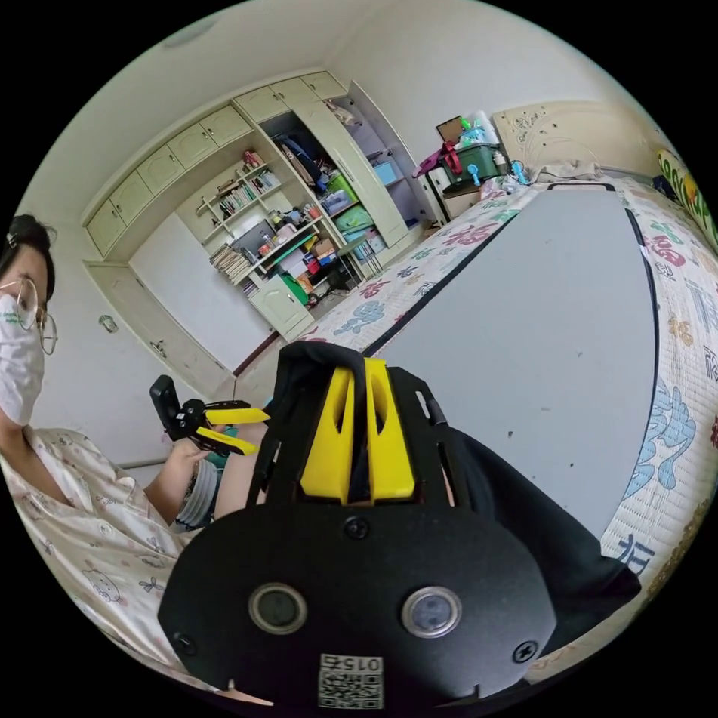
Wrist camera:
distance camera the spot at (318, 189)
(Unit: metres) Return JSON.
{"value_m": 2.34}
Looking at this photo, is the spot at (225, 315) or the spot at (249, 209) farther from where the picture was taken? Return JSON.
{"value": "spot at (225, 315)"}
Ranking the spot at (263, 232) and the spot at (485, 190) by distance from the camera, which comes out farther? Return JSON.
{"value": "spot at (263, 232)"}
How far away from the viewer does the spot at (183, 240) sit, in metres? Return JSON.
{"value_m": 2.24}
